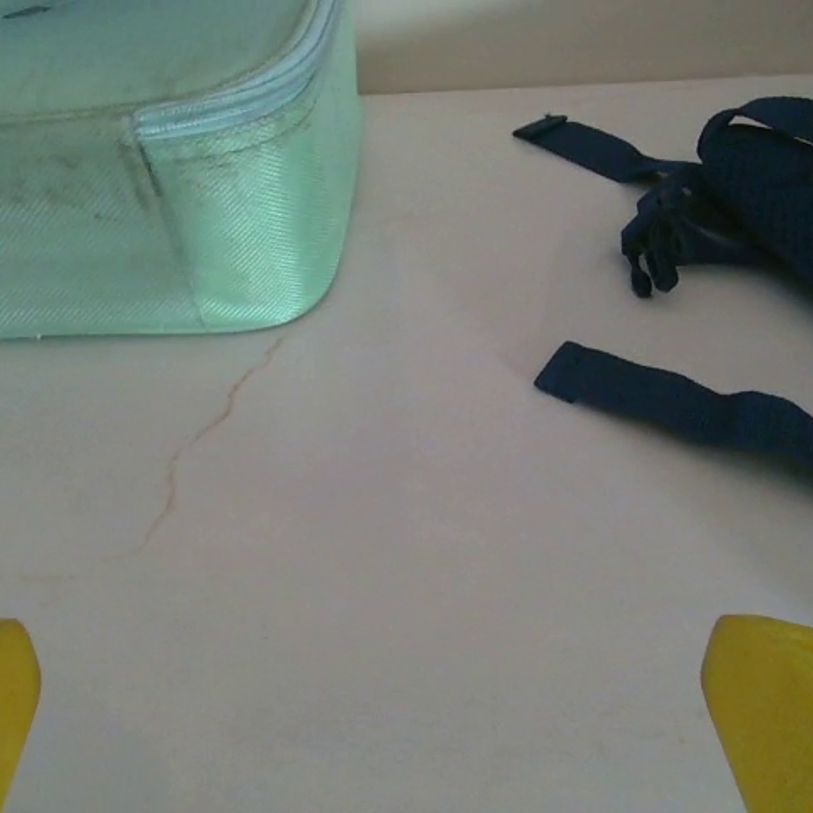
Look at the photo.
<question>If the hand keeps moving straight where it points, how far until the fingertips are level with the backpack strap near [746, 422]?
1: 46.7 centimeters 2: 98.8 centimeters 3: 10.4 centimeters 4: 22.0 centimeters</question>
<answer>3</answer>
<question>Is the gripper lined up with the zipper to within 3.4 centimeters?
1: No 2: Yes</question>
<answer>1</answer>
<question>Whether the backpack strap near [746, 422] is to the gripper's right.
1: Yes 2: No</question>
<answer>1</answer>
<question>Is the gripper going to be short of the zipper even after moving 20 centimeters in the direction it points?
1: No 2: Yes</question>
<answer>1</answer>
